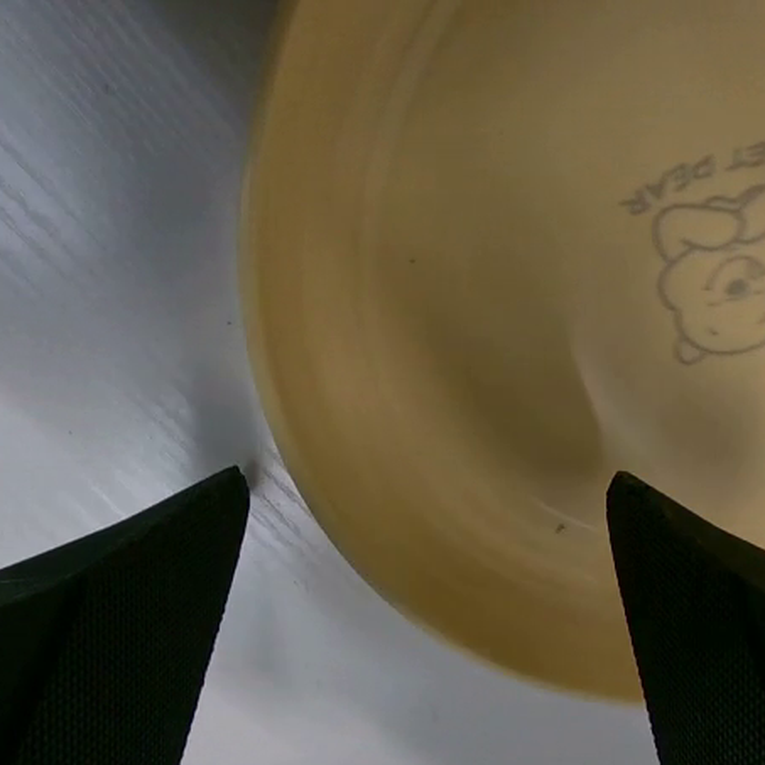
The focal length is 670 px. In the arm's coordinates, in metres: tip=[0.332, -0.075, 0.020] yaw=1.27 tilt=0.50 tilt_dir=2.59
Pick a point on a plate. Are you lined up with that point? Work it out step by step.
Plate: at (568, 244)
Where the gripper would land: (422, 471)
Offset right in the image: about 0.032 m
Offset up in the image: about 0.052 m
Image right, in the arm's axes = (cos(yaw), sin(yaw)) = (cos(1.27), sin(1.27)) = (0.296, 0.955)
Image up, in the arm's axes = (-sin(yaw), cos(yaw)) = (-0.955, 0.296)
Move = offset right * image right + offset up * image up = 0.032 * (0.296, 0.955) + 0.052 * (-0.955, 0.296) = (-0.040, 0.046) m
Goal = tip + move = (0.332, -0.075) + (-0.040, 0.046) = (0.292, -0.029) m
Length of the move = sqrt((-0.040)^2 + 0.046^2) = 0.061 m
Lined up (within 0.02 m)? 0.061 >= 0.02, so no
